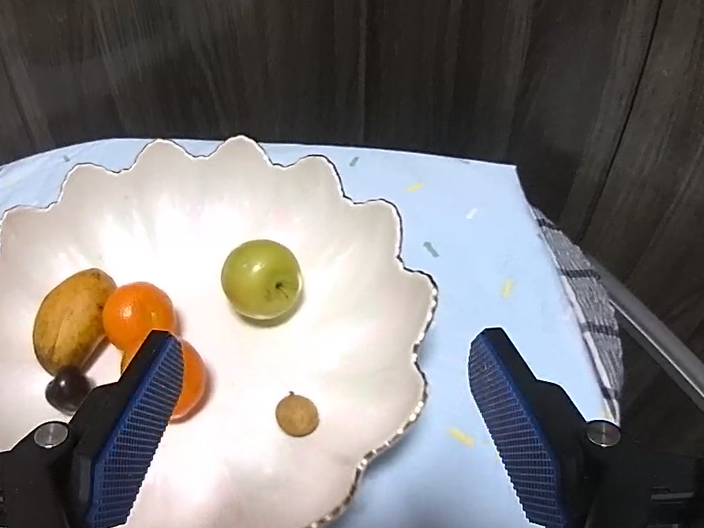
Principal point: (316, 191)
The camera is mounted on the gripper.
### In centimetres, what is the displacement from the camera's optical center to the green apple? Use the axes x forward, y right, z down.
27.6, -3.8, 3.9

